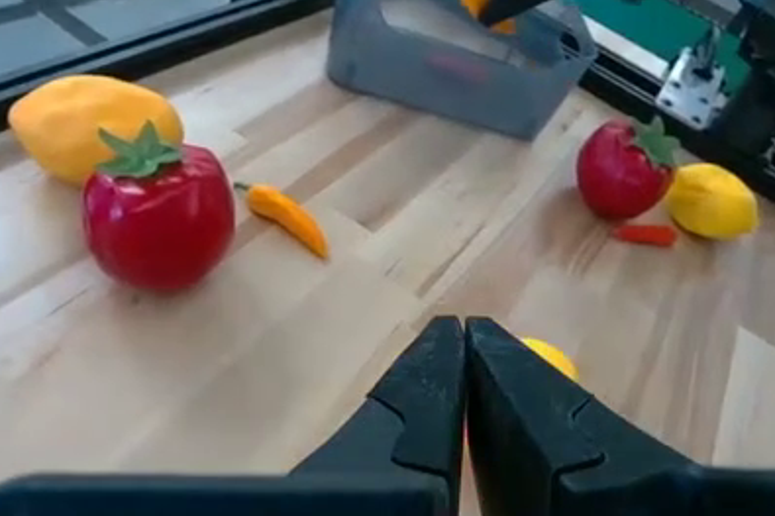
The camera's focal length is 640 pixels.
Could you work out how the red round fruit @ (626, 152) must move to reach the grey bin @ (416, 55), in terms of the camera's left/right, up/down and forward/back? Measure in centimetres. left by 14.3 cm, then up by 7.1 cm, then forward by 1.9 cm
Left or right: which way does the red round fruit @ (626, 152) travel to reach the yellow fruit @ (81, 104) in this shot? left
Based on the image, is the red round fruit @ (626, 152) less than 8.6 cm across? yes
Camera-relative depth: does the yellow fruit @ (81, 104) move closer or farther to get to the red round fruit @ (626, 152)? farther
